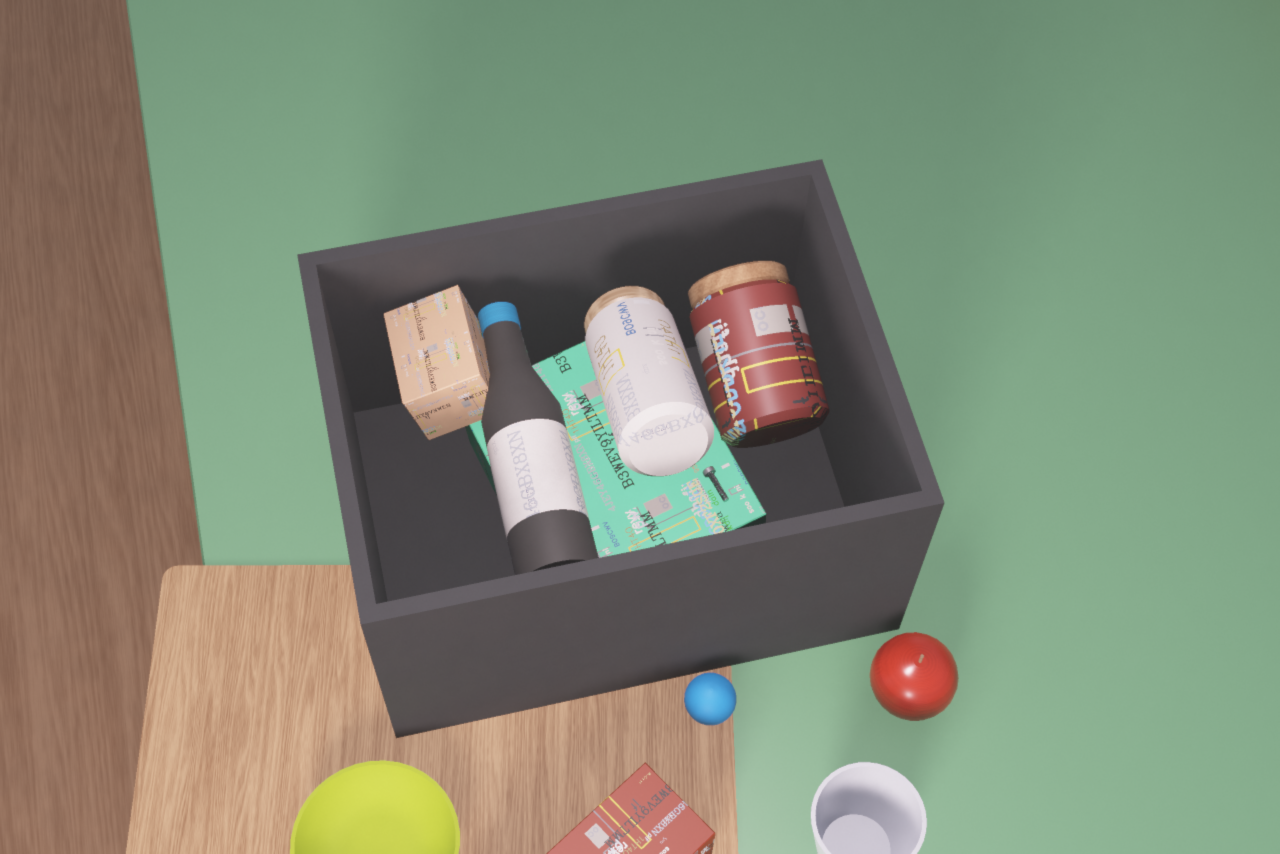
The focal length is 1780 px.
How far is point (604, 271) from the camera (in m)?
1.391
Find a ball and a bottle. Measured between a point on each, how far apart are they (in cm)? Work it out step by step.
Ball: at (710, 699), depth ≈ 132.8 cm
Bottle: at (530, 454), depth ≈ 125.7 cm
Gap in the image plane ≈ 22.5 cm
Depth gap = 132.8 − 125.7 = 7.1 cm
Straight-line distance = √(gap in the image plane² + depth gap²) = √(22.5² + 7.1²) = 23.6 cm
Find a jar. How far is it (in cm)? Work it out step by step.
Location: (756, 355)
Edges: (733, 266), (779, 441)
Apparent span = √((779 − 733)² + (441 − 266)²) = 181 px
Actual span ≈ 13.5 cm
Distance = focal length × actual span / apparent span = 1780 × 13.5 / 181 = 132.8 cm
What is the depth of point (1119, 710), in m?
1.371
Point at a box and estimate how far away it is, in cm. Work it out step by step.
Location: (439, 361)
Edges: (423, 298), (458, 428)
Apparent span = √((458 − 423)² + (428 − 298)²) = 135 px
Actual span ≈ 10.3 cm
Distance = focal length × actual span / apparent span = 1780 × 10.3 / 135 = 135.8 cm
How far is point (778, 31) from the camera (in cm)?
170.3
